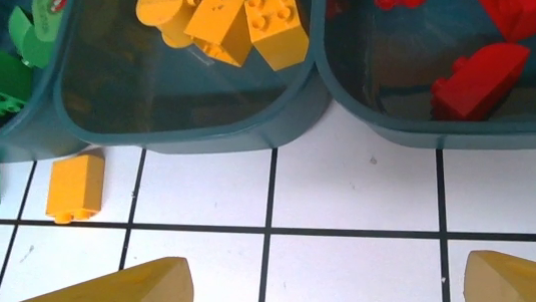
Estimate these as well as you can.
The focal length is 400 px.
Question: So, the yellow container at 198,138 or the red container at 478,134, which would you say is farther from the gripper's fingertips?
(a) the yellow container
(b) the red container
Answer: a

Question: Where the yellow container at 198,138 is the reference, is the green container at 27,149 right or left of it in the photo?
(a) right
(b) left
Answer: b

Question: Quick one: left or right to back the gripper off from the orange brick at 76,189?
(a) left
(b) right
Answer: b

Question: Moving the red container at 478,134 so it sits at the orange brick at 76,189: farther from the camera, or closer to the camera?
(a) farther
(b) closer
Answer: a

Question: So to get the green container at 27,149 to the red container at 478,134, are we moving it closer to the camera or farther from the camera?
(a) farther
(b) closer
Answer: b

